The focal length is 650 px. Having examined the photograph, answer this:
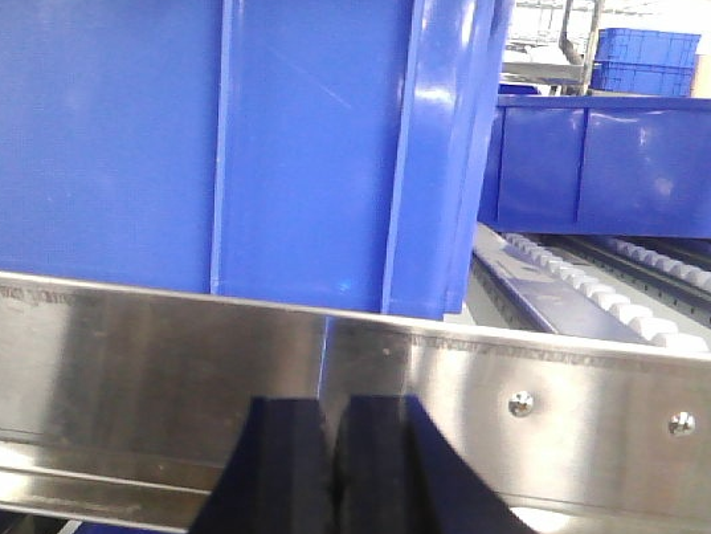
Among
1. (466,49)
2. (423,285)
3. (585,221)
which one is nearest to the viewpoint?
(466,49)

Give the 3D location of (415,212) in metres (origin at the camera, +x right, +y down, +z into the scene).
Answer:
(0.022, -0.021, 0.247)

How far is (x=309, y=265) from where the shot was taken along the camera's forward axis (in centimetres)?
25.3

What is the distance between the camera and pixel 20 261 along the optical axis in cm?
25.5

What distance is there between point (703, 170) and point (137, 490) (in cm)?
77.4

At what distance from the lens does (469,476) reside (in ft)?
0.296

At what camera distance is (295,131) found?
0.239m

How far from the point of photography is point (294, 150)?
0.791ft

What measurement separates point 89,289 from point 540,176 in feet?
2.233

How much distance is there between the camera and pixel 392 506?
0.086 metres

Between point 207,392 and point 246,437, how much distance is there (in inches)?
5.95

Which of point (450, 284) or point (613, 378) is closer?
point (613, 378)

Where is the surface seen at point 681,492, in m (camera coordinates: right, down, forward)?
(0.119, 0.082, 0.247)

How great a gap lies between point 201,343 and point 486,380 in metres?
0.105

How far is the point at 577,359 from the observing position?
23.8cm

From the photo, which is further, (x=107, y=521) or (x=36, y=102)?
(x=107, y=521)

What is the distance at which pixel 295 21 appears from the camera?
22.8 cm

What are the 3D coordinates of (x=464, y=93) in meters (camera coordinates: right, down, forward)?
(0.038, -0.061, 0.232)

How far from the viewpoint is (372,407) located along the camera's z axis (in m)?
0.107

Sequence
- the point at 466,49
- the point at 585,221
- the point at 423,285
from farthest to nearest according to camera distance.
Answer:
the point at 585,221
the point at 423,285
the point at 466,49

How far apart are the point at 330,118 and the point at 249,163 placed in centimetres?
3.4

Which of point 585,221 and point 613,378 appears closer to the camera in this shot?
point 613,378

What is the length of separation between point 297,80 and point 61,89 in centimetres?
8.7
